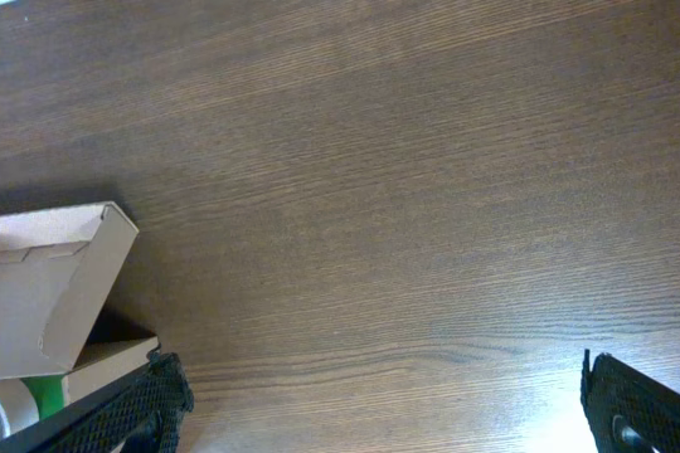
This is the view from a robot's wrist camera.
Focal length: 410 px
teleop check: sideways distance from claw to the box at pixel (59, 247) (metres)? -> 0.311 metres to the left
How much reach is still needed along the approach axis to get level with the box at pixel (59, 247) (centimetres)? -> about 26.3 centimetres
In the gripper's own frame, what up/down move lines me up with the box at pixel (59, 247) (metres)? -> 0.106 metres down
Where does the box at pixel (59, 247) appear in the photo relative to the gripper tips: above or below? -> above
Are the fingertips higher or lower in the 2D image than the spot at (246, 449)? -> higher
